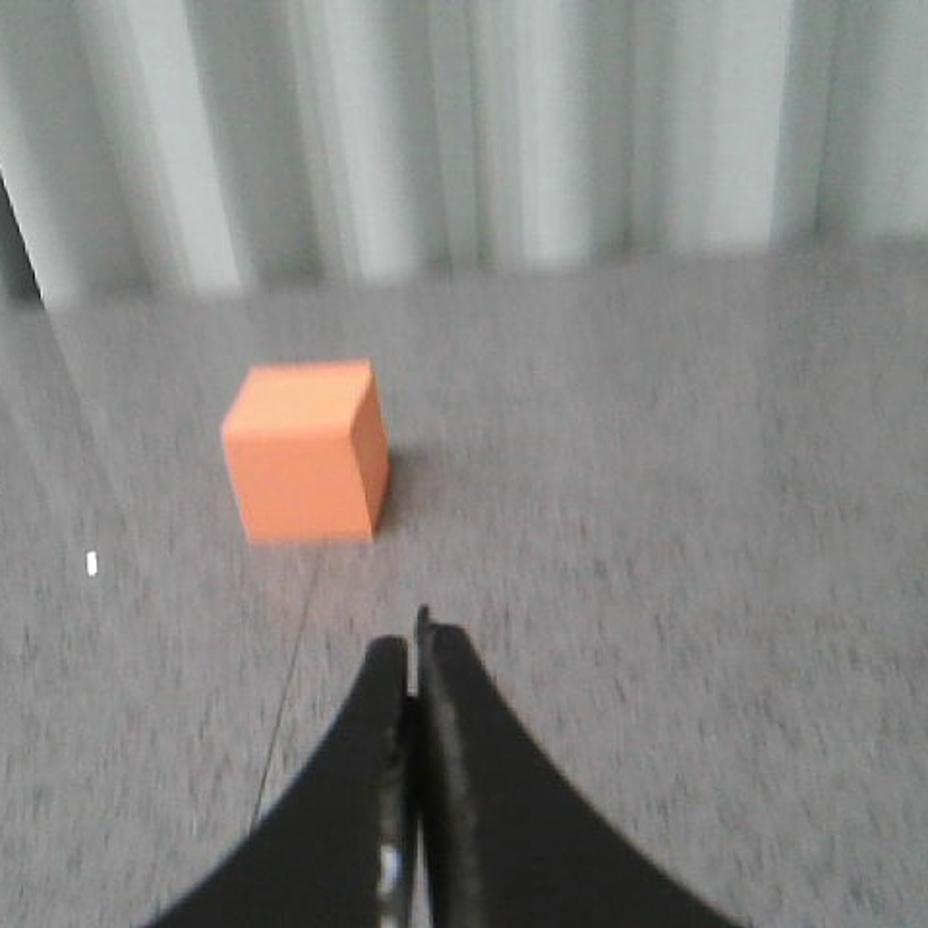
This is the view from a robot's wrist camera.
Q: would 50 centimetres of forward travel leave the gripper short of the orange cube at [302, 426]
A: No.
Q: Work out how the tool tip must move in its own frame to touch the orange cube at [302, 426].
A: Left 4.8 centimetres, down 6.8 centimetres, forward 29.2 centimetres.
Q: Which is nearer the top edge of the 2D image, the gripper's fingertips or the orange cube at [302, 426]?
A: The orange cube at [302, 426].
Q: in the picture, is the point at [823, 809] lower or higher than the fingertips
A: Lower.
